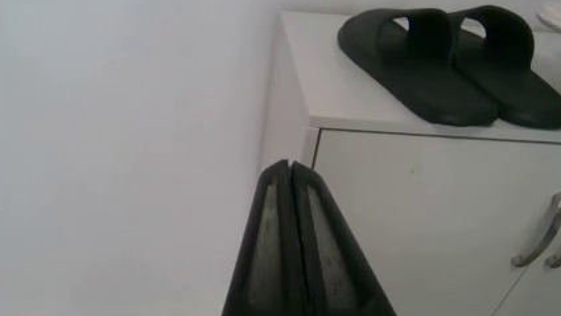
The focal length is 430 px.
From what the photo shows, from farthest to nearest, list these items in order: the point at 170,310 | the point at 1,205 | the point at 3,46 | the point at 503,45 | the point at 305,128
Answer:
1. the point at 170,310
2. the point at 1,205
3. the point at 3,46
4. the point at 503,45
5. the point at 305,128

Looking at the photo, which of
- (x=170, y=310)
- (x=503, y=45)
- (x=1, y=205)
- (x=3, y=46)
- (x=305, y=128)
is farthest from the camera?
(x=170, y=310)

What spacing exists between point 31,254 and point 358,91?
0.72 meters

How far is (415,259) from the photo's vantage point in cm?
46.6

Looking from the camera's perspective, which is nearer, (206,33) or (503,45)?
(503,45)

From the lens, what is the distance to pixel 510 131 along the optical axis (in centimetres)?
38.5

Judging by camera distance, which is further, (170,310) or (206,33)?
(170,310)

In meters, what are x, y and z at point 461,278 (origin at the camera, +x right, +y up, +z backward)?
(0.206, -0.138, -0.494)

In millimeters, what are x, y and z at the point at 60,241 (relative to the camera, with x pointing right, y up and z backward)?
(-419, -157, -778)

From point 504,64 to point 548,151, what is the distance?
10.9cm

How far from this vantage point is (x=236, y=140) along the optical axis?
27.70 inches

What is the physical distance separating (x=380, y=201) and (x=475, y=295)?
0.22 metres

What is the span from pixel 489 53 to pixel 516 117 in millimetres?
122

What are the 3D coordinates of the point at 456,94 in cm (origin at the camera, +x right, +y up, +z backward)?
(15.0, 5.4, -38.5)

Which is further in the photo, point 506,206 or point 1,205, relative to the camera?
point 1,205

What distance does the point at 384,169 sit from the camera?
38.7 cm

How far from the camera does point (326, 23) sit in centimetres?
57.2

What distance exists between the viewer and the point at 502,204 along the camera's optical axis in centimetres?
43.3

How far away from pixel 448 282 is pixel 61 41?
0.59m

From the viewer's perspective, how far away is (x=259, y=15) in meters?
0.61

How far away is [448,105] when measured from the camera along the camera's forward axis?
1.201 ft

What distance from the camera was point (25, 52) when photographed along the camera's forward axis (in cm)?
59.5

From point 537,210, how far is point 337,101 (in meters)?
0.24
